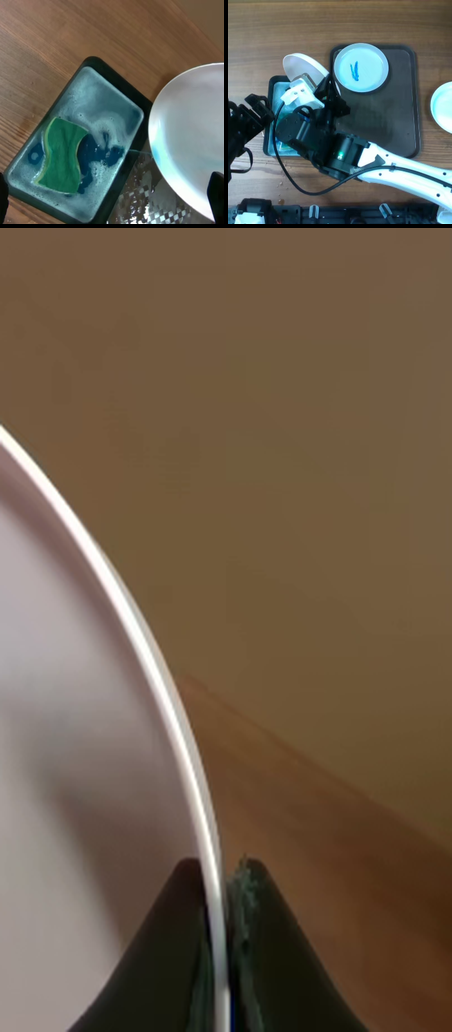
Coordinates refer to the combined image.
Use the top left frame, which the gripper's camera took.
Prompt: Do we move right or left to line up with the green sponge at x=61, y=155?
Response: Left

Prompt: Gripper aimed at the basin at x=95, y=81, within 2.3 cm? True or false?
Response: False

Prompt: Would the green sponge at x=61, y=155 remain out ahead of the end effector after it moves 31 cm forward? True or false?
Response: False

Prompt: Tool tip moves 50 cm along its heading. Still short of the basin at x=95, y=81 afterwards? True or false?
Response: False

